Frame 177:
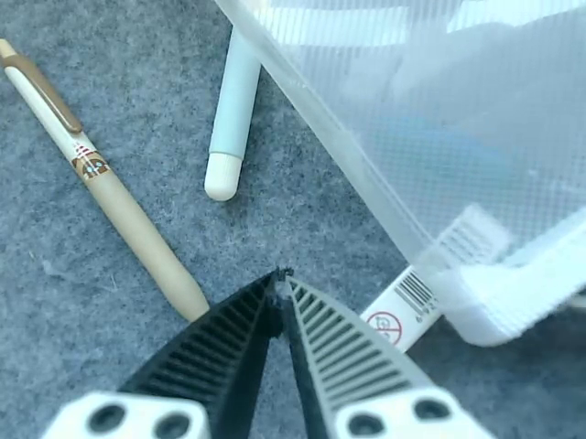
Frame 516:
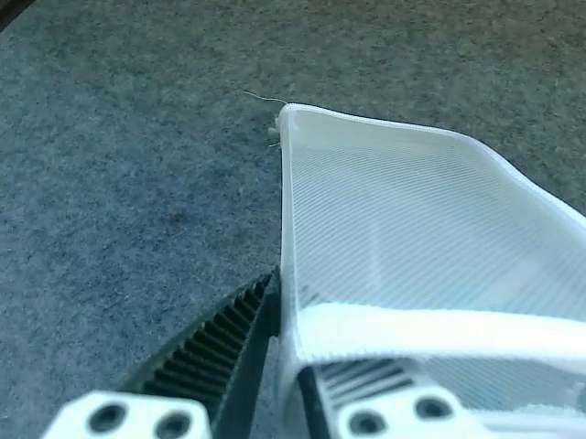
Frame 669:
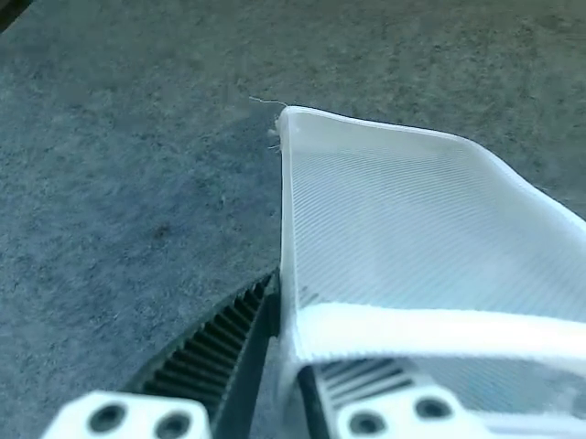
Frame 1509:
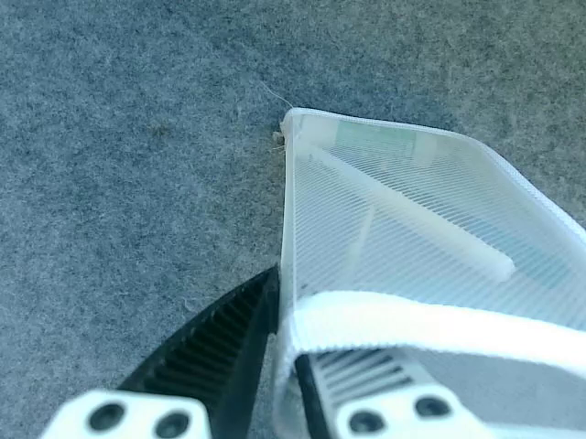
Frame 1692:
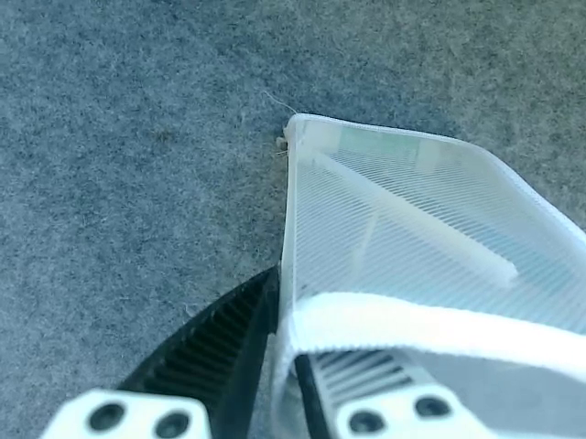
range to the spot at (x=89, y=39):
0.263 m.
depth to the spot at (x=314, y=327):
0.105 m.
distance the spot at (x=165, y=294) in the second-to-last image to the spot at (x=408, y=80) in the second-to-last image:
0.211 m.
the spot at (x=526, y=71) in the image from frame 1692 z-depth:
0.272 m.
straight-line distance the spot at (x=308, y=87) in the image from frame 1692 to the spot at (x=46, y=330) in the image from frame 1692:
0.227 m.
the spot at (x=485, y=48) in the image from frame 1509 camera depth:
0.274 m.
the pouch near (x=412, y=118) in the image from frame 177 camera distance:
0.129 m.
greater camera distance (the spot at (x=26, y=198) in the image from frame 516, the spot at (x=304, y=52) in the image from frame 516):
The spot at (x=304, y=52) in the image from frame 516.
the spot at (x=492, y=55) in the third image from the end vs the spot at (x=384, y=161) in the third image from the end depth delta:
0.111 m.
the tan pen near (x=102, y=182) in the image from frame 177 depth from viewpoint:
0.140 m.
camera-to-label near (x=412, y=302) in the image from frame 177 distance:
0.113 m.
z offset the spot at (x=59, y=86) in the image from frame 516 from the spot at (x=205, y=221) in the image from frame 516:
0.061 m.
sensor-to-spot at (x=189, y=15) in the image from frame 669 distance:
0.404 m.
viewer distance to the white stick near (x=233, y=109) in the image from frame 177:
0.136 m.
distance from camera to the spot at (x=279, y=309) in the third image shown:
0.120 m.
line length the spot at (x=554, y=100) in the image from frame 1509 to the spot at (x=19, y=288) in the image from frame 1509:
0.369 m.
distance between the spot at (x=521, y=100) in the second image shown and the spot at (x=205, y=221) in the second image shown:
0.283 m.
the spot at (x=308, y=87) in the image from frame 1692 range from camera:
0.267 m.
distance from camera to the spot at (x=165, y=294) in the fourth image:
0.266 m.
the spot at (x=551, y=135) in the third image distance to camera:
0.327 m.
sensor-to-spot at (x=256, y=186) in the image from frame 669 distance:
0.324 m.
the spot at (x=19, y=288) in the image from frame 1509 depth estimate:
0.263 m.
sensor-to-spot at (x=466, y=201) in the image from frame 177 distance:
0.126 m.
